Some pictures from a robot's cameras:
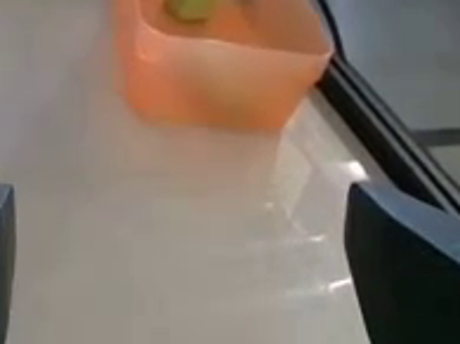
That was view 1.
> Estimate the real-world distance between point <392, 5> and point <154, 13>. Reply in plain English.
approx 2.231 metres
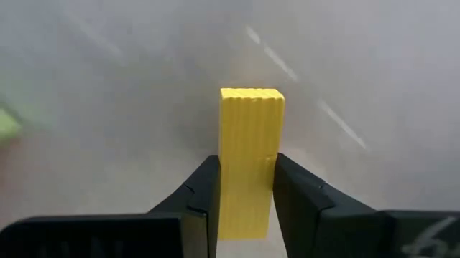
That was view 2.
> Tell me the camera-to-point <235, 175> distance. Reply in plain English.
Close to 0.099 metres.
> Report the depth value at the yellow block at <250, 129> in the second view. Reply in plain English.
Somewhere near 0.092 metres.
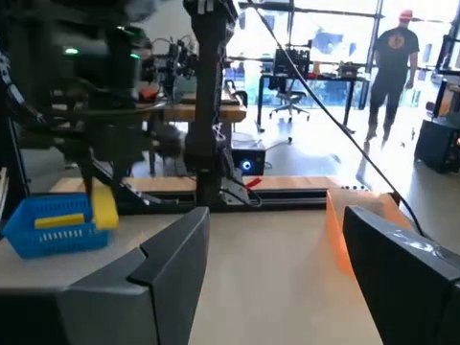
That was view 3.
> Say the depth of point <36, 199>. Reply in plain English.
0.576 metres, roughly.
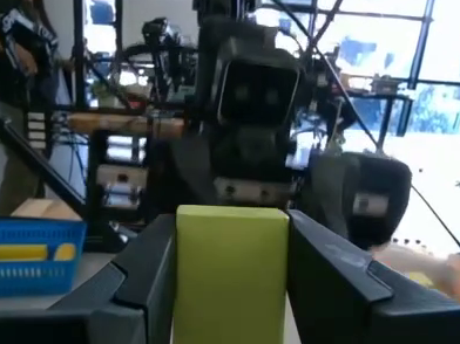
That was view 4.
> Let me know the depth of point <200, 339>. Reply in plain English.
It's 0.097 metres away.
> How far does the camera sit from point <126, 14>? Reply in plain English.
Maybe 3.240 metres.
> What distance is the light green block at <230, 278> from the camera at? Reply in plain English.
The camera is 0.095 metres from the light green block at <230, 278>.
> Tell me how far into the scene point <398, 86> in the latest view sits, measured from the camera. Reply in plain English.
Estimated at 4.203 metres.
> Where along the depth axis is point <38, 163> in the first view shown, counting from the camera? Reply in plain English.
Roughly 0.421 metres from the viewpoint.
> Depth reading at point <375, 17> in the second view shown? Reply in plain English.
0.104 metres.
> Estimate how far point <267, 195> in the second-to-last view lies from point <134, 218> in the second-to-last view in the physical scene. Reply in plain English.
Close to 0.276 metres.
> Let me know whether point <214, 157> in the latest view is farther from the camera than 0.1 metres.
Yes
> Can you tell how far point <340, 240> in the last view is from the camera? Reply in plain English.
Somewhere near 0.087 metres.
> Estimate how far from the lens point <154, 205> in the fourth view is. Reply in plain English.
I'd estimate 0.211 metres.
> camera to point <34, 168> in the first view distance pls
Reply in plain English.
About 0.419 metres from the camera.
